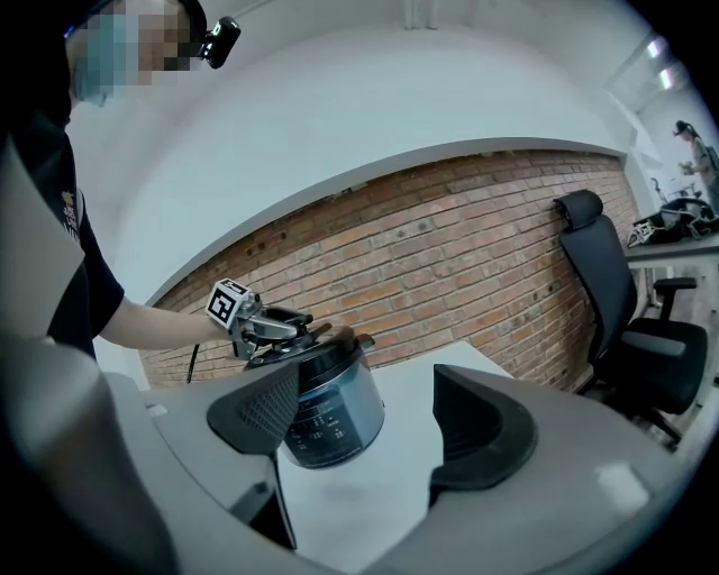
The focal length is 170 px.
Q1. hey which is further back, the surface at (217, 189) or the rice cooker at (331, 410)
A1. That would be the surface at (217, 189).

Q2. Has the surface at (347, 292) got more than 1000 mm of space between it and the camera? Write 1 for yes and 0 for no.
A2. 0

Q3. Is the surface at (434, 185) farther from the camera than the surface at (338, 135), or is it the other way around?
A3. I'd go with the surface at (434, 185).

